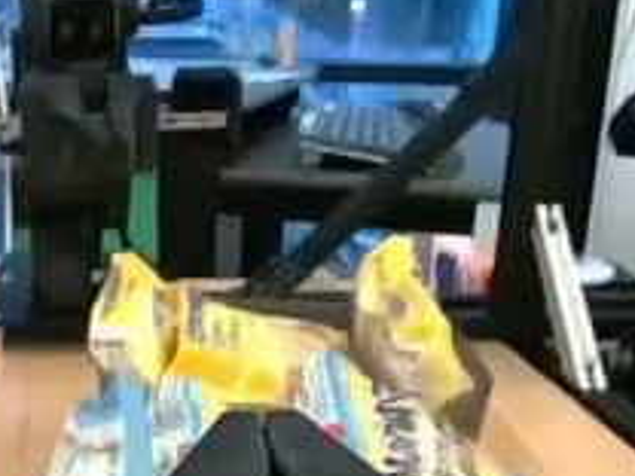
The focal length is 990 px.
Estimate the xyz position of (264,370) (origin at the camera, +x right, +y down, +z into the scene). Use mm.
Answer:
(-28, 67, 497)

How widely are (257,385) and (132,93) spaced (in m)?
0.19

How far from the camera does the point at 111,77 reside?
572 millimetres

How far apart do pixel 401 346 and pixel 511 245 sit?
1.140 ft

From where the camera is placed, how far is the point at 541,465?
0.61 meters

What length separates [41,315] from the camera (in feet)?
2.40

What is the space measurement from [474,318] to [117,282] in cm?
41.9

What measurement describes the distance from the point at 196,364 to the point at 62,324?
11.35 inches

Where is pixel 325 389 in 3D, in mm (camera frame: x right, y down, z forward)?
(1, 53, 347)

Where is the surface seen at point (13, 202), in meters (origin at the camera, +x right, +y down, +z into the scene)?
(-0.222, -0.026, 0.697)

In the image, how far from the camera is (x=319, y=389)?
34.8cm

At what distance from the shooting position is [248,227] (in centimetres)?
118.6

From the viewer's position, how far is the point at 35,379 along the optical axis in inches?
26.15

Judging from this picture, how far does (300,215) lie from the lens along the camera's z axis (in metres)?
1.17

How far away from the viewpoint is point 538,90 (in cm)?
78.3

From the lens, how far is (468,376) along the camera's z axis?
0.50m
